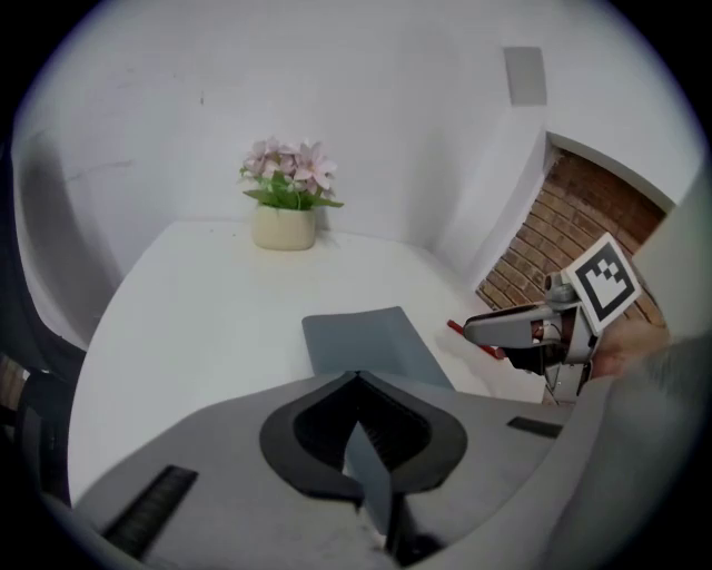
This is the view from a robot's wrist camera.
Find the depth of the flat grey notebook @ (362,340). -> roughly 0.204 m
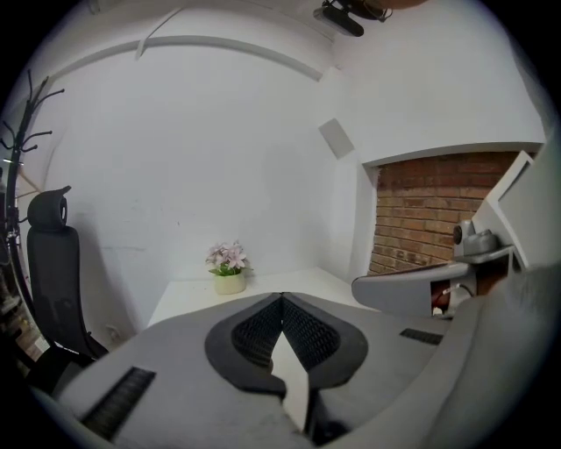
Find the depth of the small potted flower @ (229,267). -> roughly 0.452 m
